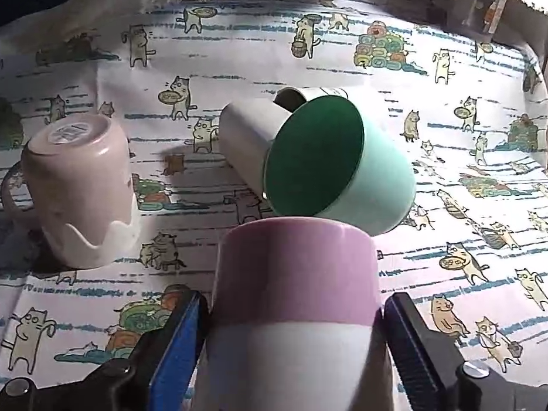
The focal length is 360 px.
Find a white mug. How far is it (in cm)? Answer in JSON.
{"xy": [248, 141], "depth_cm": 30.9}
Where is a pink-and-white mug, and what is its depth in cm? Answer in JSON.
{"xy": [295, 376], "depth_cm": 8.2}
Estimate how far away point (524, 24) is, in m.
0.457
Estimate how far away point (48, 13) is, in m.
0.256
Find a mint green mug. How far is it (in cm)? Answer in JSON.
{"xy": [336, 170], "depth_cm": 27.5}
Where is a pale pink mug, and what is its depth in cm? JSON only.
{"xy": [78, 188], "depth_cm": 20.0}
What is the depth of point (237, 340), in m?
0.091
